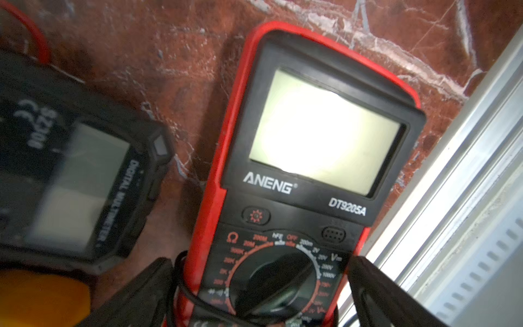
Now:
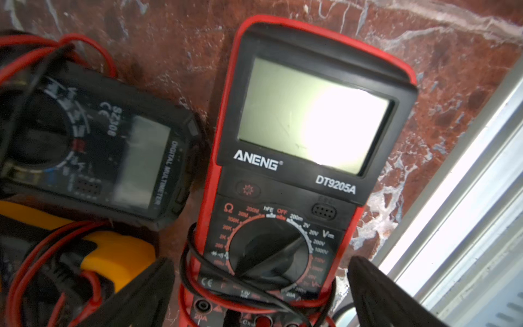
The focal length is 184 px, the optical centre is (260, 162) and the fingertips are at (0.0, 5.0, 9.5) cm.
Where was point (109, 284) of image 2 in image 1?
out of view
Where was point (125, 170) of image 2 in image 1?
[52, 196]
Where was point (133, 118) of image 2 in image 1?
[73, 126]
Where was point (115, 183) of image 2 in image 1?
[33, 214]
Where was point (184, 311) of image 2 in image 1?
out of view
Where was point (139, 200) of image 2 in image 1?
[72, 236]
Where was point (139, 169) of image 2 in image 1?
[75, 195]
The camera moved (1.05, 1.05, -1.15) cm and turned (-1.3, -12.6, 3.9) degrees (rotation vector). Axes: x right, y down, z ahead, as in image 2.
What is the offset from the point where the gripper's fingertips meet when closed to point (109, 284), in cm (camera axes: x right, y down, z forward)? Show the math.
In image 1: out of view, so can't triangulate
Estimated depth ~ 10.4 cm
Right of the camera ~ -8.6 cm
Down from the camera ~ 6.5 cm
Offset = (right, down, depth) - fingertips = (-8.6, 6.5, 10.4) - (0.0, 5.0, 9.5) = (-8.6, 1.5, 0.9) cm
Between the fingers? no
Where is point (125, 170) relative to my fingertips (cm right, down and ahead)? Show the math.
In image 1: (52, 196)
Lens distortion: small
With the camera's turn undone = (52, 196) rotated by (1.3, 12.6, -3.9) degrees = (129, 196)
Parallax in y = 196 - 170 = 26 px
Pixels from centre = 196 - 162 = 34 px
Depth = (focal length * move down - pixels from centre * move ahead) / parallax = (184 * 1.05 - 34 * (-1.15)) / 26 = (193.2 - (-39.1)) / 26 = 232.3 / 26 = 8.9 cm
Right of the camera = (x - centre x) * depth / focal length = (125 - 260) * 8.9 / 184 = -6.5 cm
Down from the camera = (y - centre y) * depth / focal length = (170 - 162) * 8.9 / 184 = 0.4 cm
Offset = (right, down, depth) - fingertips = (-6.5, 0.4, 8.9) - (0.0, 5.0, 9.5) = (-6.5, -4.6, -0.6) cm
Between the fingers? no
